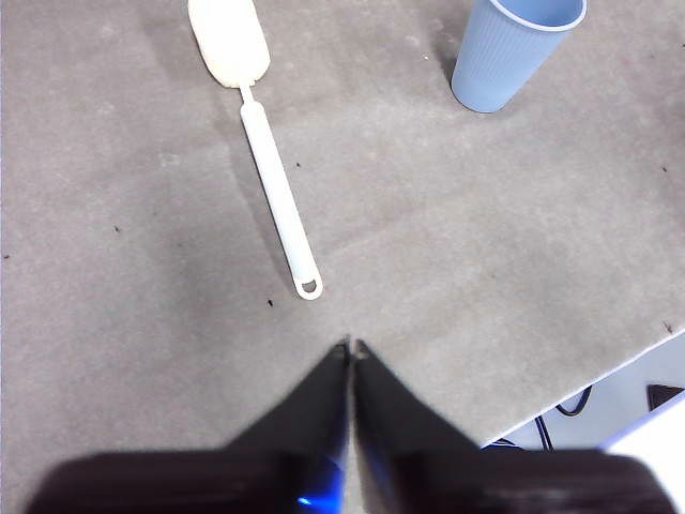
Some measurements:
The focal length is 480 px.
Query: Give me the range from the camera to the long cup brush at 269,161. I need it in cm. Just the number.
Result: 37.6
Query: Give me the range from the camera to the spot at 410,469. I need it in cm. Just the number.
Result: 6.4
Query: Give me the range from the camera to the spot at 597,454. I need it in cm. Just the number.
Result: 5.7
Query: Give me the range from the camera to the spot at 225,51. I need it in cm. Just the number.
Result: 39.2
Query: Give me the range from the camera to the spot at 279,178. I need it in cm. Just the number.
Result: 37.3
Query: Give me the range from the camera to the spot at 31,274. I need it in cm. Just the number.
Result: 33.6
